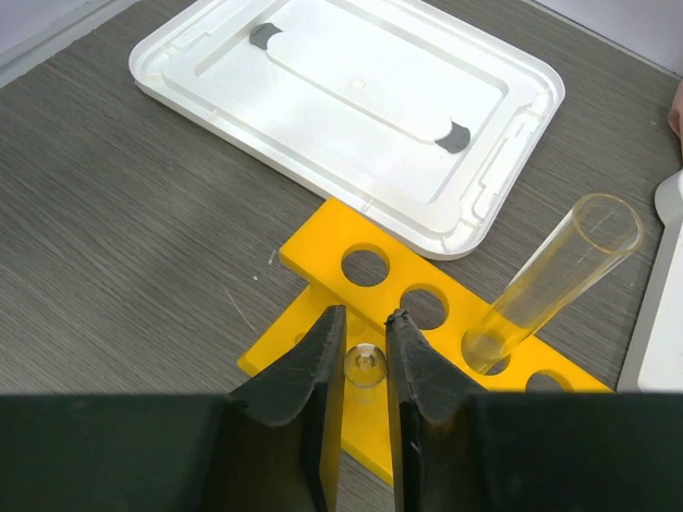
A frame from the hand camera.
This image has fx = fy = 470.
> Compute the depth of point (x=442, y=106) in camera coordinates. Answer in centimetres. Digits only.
37.6
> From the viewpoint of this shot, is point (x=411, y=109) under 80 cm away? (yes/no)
Yes.
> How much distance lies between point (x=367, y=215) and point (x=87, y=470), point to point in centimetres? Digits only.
29.1
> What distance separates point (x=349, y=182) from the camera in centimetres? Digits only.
33.1
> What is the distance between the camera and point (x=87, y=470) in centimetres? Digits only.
3.2
